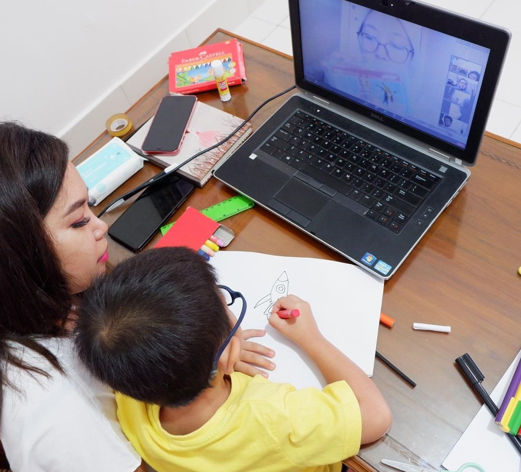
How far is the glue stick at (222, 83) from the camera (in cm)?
101.4
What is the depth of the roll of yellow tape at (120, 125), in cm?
103.5
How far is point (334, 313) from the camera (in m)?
0.739
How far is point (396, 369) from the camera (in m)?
0.658
